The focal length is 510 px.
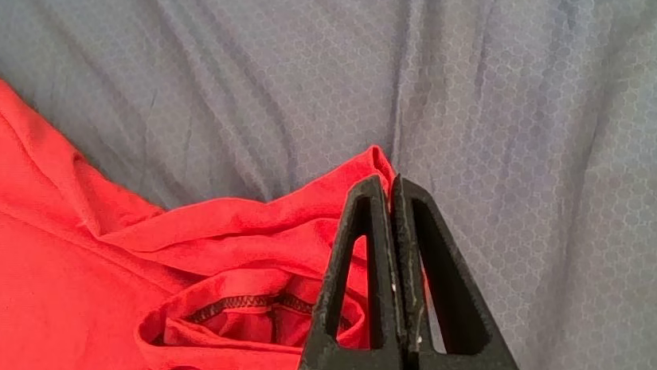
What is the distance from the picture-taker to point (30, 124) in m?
0.363

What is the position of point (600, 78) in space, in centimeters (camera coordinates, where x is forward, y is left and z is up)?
(29.9, -16.0, 6.3)

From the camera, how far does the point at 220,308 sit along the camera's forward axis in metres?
0.298

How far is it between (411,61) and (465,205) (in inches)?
3.85

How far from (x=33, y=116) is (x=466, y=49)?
0.300 m

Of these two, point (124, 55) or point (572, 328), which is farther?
point (124, 55)

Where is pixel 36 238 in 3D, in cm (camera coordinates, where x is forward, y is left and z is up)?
(35.1, 19.8, -3.6)

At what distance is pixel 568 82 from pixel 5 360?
1.304ft

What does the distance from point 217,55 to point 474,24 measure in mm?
173

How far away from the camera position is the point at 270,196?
1.073ft

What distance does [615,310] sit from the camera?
26.7 centimetres

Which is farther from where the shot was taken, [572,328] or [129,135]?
[129,135]

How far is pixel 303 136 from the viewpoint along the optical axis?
33.7 centimetres

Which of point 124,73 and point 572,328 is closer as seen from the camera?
point 572,328

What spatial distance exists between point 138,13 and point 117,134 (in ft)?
0.300

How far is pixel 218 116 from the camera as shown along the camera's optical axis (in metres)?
0.350

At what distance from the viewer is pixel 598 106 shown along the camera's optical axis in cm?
29.6

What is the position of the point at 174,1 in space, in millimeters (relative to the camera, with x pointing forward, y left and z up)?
(380, 111, 133)

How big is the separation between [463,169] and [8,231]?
30.8 centimetres

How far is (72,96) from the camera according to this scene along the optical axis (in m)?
0.381

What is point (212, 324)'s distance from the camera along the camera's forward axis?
0.299m
